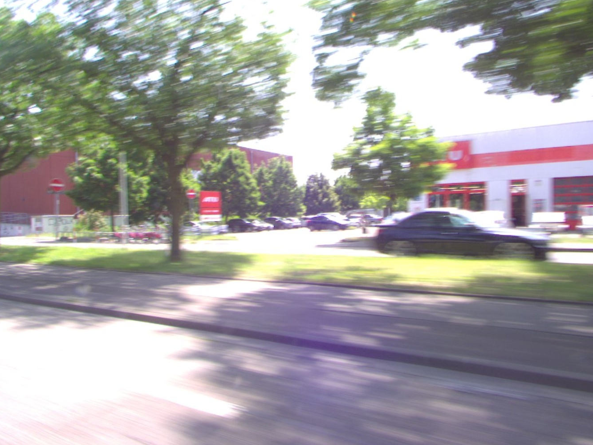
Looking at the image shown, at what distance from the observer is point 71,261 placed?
47.5ft

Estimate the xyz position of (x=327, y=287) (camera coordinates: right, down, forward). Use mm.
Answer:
(611, 1225, 8619)

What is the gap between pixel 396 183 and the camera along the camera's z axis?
20.8 meters

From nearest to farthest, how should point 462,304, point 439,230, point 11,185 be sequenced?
point 462,304 < point 439,230 < point 11,185

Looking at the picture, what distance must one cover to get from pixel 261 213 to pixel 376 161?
39.5m

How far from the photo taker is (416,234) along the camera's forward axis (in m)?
11.9

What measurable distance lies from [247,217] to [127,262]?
40803 mm

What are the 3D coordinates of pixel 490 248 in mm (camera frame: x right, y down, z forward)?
(4874, 620, 10881)

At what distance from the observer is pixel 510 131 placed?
102 ft

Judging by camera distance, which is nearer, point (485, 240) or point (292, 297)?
point (292, 297)

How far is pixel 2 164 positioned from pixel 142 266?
11917 mm

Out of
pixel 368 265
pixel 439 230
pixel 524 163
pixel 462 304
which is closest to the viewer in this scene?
pixel 462 304

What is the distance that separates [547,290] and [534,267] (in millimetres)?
2222

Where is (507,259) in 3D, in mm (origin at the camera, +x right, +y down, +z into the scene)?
(5163, 866, 10618)

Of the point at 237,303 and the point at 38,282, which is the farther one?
the point at 38,282

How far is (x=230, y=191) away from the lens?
167 feet

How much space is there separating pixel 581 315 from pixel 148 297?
7191 millimetres

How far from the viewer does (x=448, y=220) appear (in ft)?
41.2

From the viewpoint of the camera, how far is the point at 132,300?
26.5ft

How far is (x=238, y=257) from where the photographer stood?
1369cm

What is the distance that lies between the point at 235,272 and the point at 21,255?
453 inches

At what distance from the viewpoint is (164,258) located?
14.1 m

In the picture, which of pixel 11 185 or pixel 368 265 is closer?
pixel 368 265
